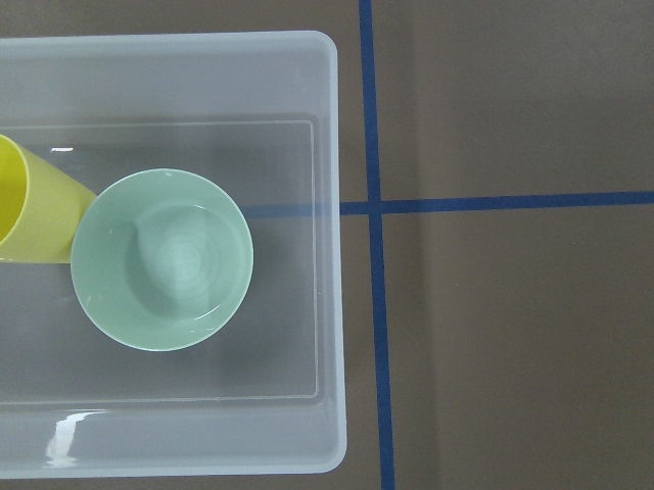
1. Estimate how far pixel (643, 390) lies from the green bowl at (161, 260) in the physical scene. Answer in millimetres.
370 mm
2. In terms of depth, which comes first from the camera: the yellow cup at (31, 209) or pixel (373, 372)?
the yellow cup at (31, 209)
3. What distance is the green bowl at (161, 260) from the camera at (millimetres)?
357 mm
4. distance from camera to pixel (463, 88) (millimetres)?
370 mm
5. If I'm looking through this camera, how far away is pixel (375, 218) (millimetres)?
361 mm
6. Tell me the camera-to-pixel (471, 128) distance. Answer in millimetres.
367 mm
